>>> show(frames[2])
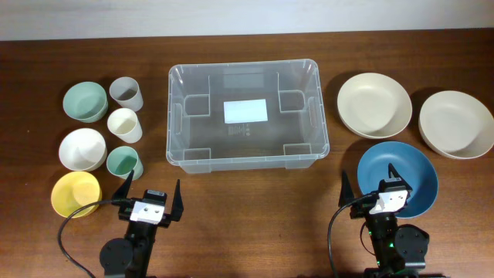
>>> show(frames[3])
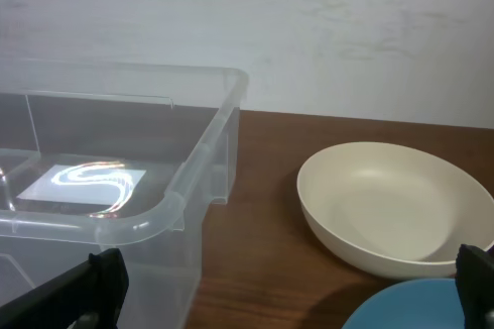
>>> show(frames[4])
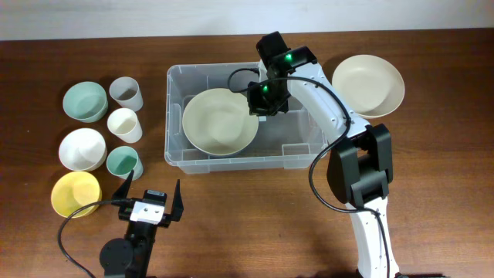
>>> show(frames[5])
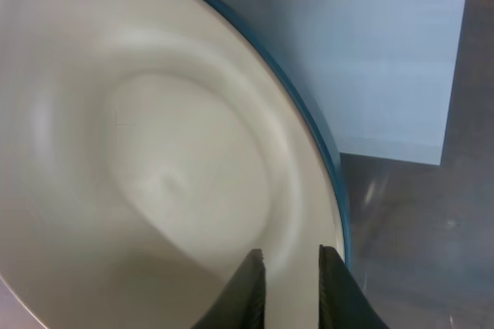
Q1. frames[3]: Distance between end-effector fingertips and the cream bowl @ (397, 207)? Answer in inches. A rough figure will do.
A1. roughly 13 inches

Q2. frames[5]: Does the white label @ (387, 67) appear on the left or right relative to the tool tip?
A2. Right!

